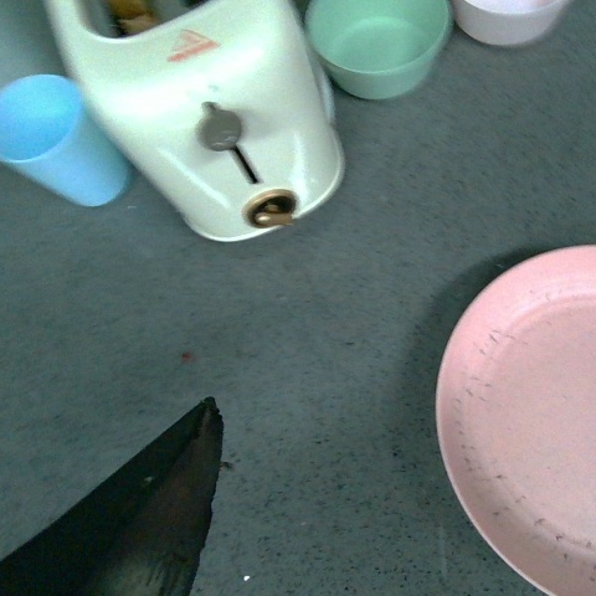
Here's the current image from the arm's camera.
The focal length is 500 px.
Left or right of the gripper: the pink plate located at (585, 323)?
Should be right.
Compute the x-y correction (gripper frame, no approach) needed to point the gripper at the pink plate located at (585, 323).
It's 0.138 metres to the right and 0.113 metres down.
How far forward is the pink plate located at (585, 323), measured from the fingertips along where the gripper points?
It's 0.212 metres.
